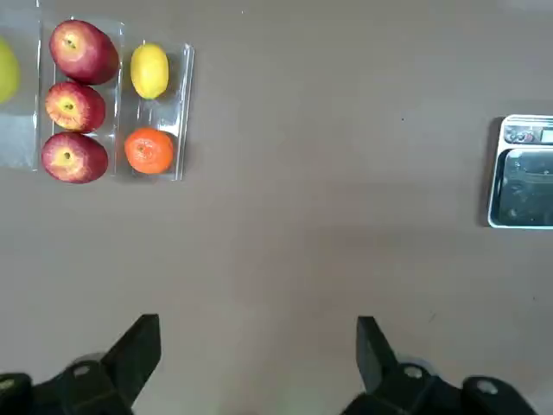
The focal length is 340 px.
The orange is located 44.2 centimetres from the end effector's fingertips.
